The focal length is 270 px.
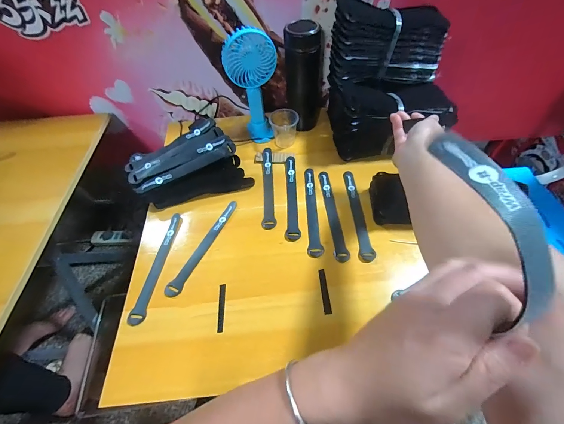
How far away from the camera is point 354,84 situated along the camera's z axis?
543 mm

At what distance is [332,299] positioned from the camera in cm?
41.0

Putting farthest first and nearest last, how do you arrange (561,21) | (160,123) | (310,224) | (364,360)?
(561,21) → (160,123) → (310,224) → (364,360)

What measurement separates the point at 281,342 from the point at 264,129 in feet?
1.565

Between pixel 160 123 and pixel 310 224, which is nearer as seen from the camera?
pixel 310 224

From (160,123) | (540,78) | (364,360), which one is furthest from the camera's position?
(540,78)

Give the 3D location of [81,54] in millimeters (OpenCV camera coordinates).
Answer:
(-479, -376, 637)

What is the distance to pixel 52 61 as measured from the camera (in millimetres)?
644

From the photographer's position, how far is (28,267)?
44.2 cm

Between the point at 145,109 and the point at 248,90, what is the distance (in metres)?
0.326

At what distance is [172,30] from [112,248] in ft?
2.849

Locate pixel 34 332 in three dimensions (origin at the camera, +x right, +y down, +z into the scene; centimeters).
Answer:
(-78.5, 38.0, 84.6)

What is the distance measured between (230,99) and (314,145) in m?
0.271

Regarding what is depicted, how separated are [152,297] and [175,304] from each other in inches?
1.67

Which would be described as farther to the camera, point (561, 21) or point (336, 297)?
point (561, 21)

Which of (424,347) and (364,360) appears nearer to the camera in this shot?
(424,347)

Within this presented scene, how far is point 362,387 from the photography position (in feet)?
0.528

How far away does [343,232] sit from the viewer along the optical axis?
1.569 feet

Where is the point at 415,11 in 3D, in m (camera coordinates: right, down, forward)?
(0.271, -0.407, 0.541)

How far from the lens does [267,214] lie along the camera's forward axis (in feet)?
1.672

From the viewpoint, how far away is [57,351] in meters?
0.893

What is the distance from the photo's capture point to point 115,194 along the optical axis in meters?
1.087

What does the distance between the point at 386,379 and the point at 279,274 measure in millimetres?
293
